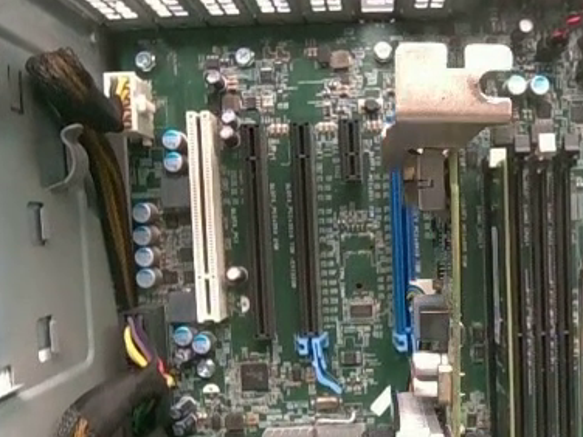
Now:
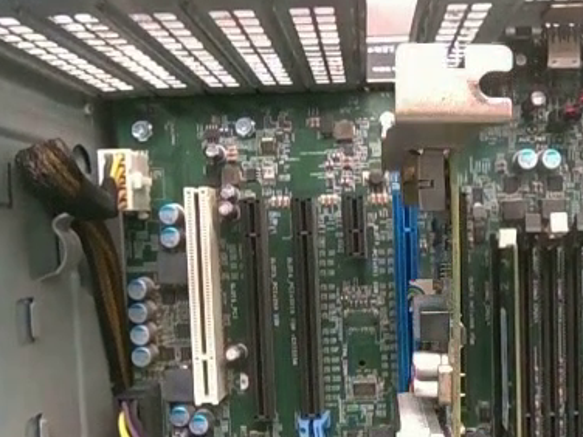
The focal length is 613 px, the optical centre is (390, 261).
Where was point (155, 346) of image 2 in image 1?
[159, 269]
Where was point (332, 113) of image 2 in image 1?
[329, 44]
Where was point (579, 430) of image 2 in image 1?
[569, 349]
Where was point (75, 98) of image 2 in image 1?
[81, 24]
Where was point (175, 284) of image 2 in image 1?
[178, 208]
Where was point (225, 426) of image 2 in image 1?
[227, 348]
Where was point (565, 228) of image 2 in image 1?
[553, 148]
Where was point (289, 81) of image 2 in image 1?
[287, 7]
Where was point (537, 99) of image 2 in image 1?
[525, 27]
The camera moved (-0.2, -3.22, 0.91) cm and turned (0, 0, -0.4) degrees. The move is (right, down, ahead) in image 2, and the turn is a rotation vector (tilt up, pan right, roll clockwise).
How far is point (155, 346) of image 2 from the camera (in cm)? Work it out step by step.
Same point in image 1: (159, 269)
Lens distortion: small
With the camera's turn undone = (159, 269) rotated by (0, 0, 0.4) degrees = (159, 267)
Parallax in y = 267 - 346 = -79 px
Pixels from centre = 267 - 261 = 6 px
Depth = (focal length * move down - pixels from centre * move ahead) / parallax = (613 * (-3.22) - 6 * 0.91) / (-79) = (-1973.86 - 5.46) / (-79) = -1979.32 / (-79) = 25.1 cm
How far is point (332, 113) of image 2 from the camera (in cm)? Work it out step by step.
Same point in image 1: (329, 44)
Lens distortion: small
With the camera's turn undone = (329, 44) rotated by (0, 0, 0.4) degrees = (331, 44)
Parallax in y = 44 - 113 = -69 px
Pixels from centre = 44 - 261 = -217 px
Depth = (focal length * move down - pixels from centre * move ahead) / parallax = (613 * (-3.22) - (-217) * 0.91) / (-69) = (-1973.86 - (-197.47)) / (-69) = -1776.39 / (-69) = 25.7 cm
